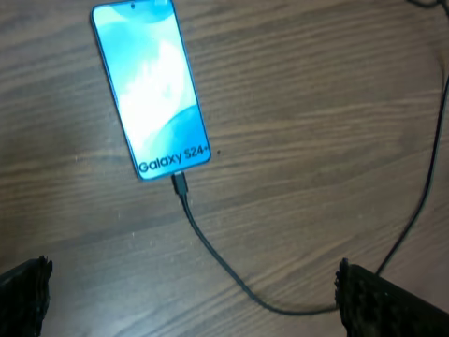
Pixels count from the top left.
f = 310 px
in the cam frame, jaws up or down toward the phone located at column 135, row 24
up
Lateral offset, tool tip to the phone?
2.1 inches left
